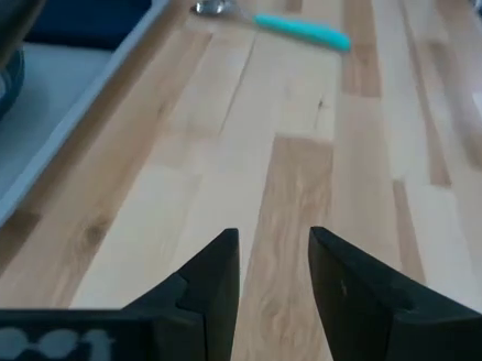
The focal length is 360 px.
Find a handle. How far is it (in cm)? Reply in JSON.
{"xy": [310, 31], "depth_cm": 38.0}
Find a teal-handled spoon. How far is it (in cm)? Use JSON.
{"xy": [212, 7], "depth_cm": 41.8}
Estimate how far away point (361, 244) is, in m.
0.223
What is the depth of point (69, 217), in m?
0.220
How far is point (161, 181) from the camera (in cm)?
24.4
